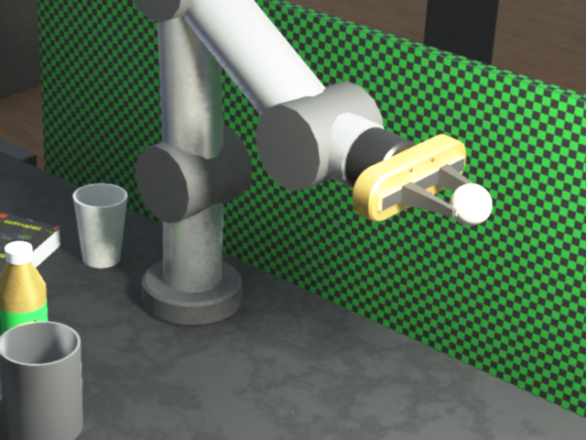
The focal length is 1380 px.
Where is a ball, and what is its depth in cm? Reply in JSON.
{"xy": [472, 204], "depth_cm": 138.4}
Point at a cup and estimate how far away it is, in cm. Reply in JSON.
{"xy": [101, 223], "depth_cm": 181.5}
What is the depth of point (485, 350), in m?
1.89
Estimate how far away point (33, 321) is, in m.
1.57
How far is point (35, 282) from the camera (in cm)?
155.6
